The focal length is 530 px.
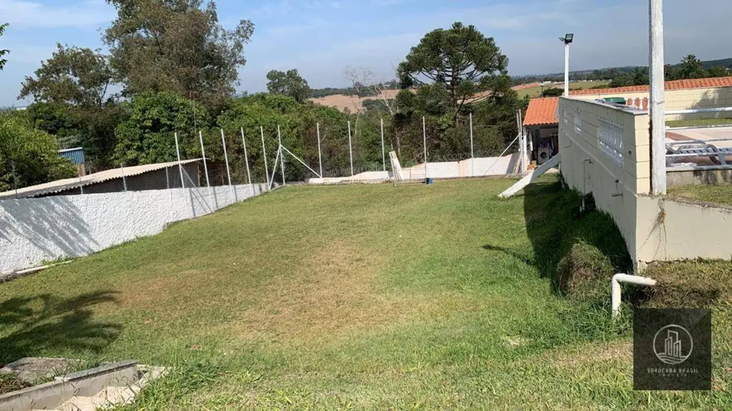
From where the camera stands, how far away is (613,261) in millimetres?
4648

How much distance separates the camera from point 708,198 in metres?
4.27

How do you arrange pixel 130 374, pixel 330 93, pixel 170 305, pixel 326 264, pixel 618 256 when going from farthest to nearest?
pixel 330 93 > pixel 326 264 > pixel 170 305 > pixel 618 256 > pixel 130 374

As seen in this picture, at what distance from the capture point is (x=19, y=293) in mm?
8117

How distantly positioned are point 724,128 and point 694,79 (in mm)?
13177

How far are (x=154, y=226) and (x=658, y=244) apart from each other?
1188cm

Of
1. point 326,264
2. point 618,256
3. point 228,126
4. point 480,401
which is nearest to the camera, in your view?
point 480,401

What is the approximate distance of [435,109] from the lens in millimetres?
23328

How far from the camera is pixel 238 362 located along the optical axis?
14.1 feet

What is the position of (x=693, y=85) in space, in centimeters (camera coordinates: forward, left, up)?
(1647, -1024, 378)

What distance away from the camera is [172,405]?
121 inches

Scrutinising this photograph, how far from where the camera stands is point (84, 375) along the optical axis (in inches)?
137

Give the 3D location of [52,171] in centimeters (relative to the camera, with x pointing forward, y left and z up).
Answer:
(1688, 1006, 109)

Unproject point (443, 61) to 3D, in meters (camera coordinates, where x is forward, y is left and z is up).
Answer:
(23.03, -3.40, 6.31)

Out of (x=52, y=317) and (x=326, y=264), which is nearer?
(x=52, y=317)

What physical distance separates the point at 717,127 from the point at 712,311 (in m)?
3.94

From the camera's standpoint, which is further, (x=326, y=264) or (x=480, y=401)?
(x=326, y=264)

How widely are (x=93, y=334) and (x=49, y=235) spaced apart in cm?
570

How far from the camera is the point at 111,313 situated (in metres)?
6.59

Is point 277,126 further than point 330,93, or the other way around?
point 330,93

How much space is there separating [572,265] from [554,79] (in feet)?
101

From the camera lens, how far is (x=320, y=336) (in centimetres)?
504

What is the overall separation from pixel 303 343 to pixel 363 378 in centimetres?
129
